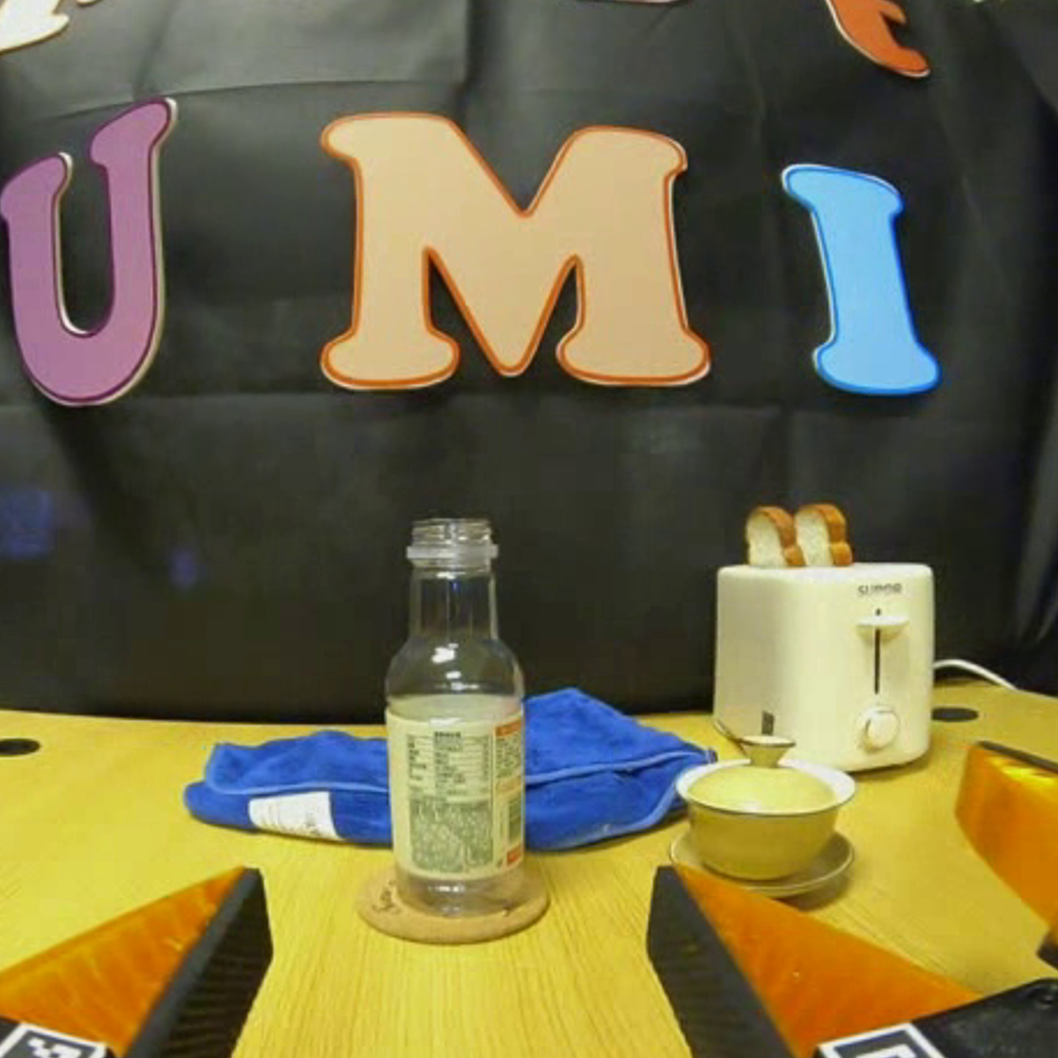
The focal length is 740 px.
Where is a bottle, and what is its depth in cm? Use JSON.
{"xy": [450, 681], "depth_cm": 30.8}
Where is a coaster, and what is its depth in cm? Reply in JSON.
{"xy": [450, 931], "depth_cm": 28.9}
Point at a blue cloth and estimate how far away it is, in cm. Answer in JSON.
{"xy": [295, 785], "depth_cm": 42.7}
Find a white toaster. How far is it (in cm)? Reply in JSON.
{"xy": [820, 630], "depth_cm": 43.4}
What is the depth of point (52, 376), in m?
0.615
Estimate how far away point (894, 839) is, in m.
0.336
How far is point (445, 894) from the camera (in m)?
0.303
